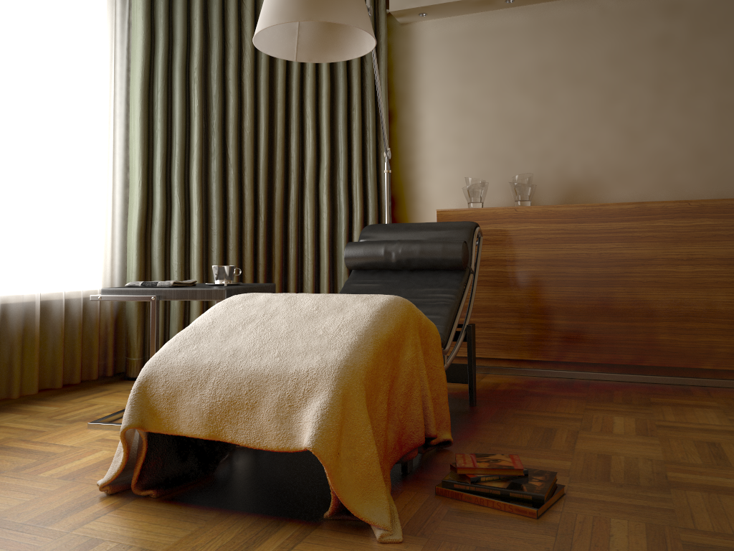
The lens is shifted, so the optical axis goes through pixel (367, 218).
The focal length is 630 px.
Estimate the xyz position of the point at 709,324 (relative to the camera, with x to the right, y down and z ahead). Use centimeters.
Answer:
(164, 51, 303)

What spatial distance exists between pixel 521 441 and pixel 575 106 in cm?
225

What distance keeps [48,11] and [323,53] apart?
4.68 ft

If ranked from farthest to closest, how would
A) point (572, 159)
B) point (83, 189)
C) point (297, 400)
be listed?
1. point (572, 159)
2. point (83, 189)
3. point (297, 400)

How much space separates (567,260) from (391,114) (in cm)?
154

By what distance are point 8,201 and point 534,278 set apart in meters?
2.55

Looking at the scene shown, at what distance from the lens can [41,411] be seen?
2.63 metres

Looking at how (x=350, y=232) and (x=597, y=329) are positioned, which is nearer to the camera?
(x=597, y=329)

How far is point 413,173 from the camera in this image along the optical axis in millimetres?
4092

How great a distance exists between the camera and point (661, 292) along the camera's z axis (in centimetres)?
312

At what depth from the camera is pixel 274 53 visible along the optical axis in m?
2.46

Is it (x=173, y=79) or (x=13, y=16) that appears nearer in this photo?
(x=13, y=16)

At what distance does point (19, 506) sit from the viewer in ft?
5.30

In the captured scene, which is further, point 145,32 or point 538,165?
point 538,165

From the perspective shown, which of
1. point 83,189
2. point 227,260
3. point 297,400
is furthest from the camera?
point 227,260

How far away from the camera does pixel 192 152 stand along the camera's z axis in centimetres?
345

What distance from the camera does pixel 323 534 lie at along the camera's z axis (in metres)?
1.44

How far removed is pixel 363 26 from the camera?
7.21 feet

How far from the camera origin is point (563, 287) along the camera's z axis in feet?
10.8

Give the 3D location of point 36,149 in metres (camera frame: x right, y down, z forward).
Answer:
(-1.49, -0.31, 2.86)

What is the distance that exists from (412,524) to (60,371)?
210 cm

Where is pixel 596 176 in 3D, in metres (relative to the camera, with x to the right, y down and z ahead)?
(1.33, -0.25, 3.68)

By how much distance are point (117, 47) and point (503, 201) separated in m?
2.36
